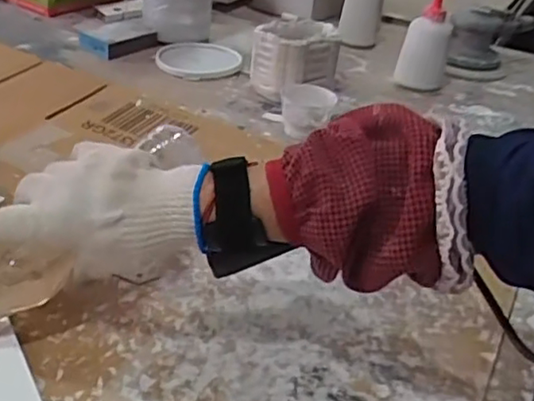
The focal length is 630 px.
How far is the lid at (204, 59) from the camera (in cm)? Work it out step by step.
Opposite edges: (155, 61), (242, 61)
Physical size ~ 12.9 cm
Size in pixels = 242 - 155 = 87 px
Distance = focal length * physical size / size in pixels = 630 * 12.9 / 87 = 93.4 cm
